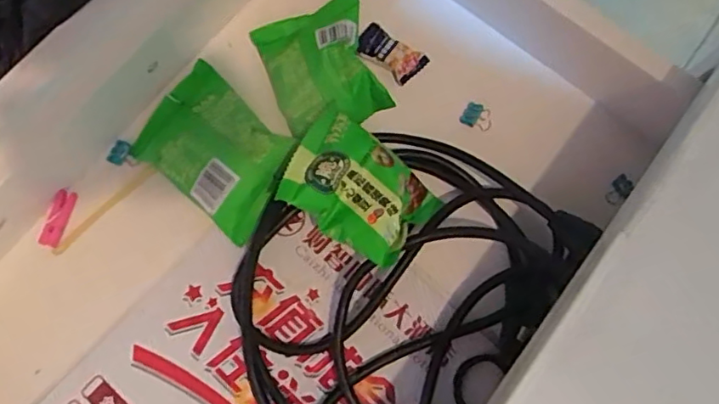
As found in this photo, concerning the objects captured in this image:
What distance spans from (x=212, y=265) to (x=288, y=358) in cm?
7.4

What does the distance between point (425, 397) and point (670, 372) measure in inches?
5.40

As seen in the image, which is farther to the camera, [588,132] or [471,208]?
[588,132]

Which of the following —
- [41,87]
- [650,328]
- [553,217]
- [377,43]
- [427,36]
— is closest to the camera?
[650,328]

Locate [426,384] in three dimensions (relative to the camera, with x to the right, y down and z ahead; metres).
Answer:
(0.040, 0.109, 0.358)

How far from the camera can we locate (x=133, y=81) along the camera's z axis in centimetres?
36.5

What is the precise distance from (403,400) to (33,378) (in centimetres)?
21.7

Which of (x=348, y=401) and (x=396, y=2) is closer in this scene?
(x=348, y=401)

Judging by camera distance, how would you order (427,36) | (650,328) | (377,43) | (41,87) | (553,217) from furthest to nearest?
(427,36)
(377,43)
(553,217)
(41,87)
(650,328)

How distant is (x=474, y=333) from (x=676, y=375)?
12.3 centimetres

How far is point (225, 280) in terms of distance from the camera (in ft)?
1.207

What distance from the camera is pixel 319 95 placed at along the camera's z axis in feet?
1.205

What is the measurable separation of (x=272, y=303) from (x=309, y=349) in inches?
1.42

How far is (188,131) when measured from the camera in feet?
1.196

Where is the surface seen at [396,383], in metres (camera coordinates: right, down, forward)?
(0.022, 0.108, 0.357)

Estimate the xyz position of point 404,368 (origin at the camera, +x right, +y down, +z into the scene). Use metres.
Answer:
(0.027, 0.101, 0.360)

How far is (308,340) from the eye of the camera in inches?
14.23

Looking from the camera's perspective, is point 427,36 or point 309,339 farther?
point 427,36

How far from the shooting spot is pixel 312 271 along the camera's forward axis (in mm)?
370

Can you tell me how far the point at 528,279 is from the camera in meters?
0.367

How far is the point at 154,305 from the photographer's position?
36.2 cm

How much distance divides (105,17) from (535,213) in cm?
27.8

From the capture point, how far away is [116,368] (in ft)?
1.152
